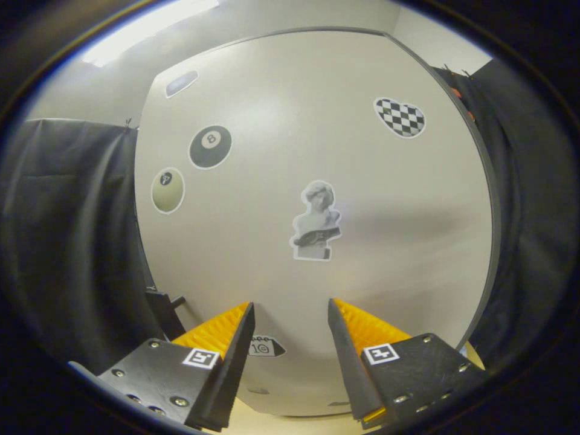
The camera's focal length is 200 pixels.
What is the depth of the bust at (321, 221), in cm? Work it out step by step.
Physical size ≈ 3.0 cm
Edge pixels: (294, 218), (339, 224)
Apparent size = sqrt((339 - 294)^2 + (224 - 218)^2) = 45 px
Depth = focal length * physical size / apparent size = 200 * 3.0 / 45 = 13.3 cm
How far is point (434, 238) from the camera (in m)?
0.123
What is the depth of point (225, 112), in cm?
12.9
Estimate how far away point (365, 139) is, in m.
0.123
